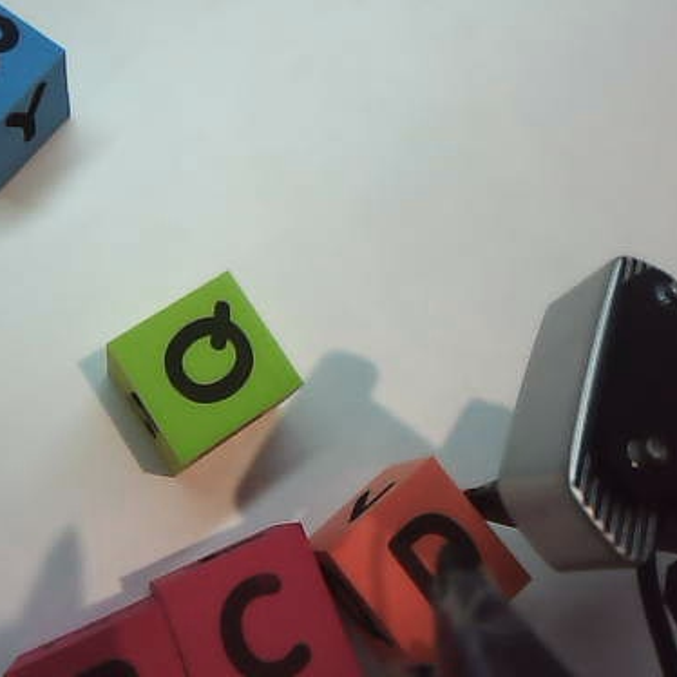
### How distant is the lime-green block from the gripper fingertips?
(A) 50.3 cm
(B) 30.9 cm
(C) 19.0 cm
C

